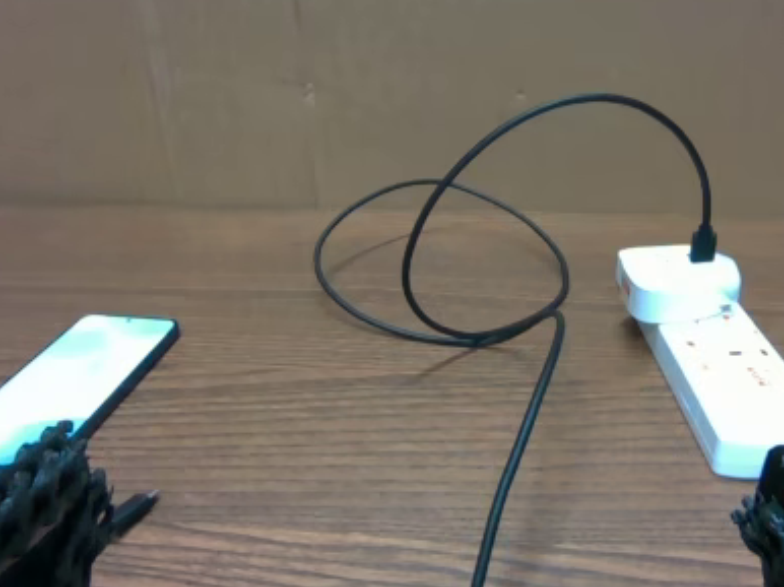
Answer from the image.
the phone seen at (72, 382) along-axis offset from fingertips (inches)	9.8
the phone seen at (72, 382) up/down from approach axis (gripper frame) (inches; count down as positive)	6.8
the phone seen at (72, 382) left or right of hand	left
